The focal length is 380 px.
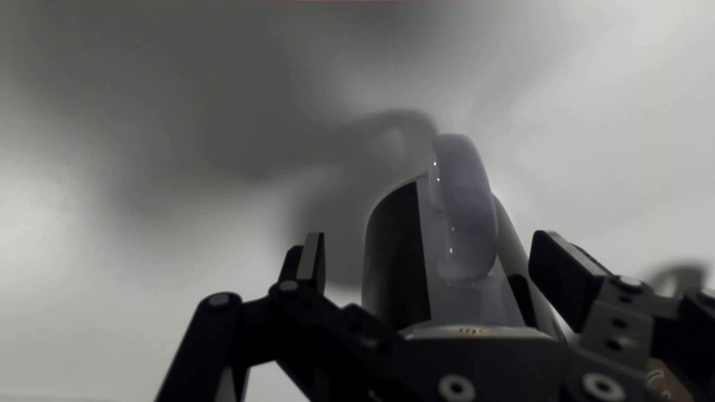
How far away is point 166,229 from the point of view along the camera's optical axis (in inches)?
9.93

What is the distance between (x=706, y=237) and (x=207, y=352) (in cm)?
28.0

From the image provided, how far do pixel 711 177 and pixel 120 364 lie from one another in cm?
46.2

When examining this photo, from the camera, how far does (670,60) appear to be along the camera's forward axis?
17.2 cm

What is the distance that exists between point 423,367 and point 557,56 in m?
0.160

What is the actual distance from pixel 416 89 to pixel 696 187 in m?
0.165

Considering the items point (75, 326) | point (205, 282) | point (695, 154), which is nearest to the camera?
point (695, 154)

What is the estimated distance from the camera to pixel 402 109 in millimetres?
194

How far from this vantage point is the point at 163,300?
296mm

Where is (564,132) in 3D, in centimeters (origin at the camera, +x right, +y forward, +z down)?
(10.8, 19.5, -3.5)

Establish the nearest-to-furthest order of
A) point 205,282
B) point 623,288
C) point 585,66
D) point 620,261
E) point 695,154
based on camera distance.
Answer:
point 623,288 → point 585,66 → point 695,154 → point 620,261 → point 205,282

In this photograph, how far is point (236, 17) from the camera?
0.569 feet

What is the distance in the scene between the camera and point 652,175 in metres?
0.206

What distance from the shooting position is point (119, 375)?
36.6 centimetres

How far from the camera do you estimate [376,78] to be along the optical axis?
0.186 meters

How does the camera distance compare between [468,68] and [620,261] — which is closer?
[468,68]

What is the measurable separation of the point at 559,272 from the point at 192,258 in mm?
225

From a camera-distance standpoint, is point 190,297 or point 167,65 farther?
point 190,297

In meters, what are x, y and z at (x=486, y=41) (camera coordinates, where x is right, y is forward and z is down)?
(0.061, 0.173, -0.072)

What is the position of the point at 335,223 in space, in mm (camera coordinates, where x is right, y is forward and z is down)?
(-10, 239, 14)

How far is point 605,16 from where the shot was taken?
0.535 feet

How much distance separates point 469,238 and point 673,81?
0.436ft
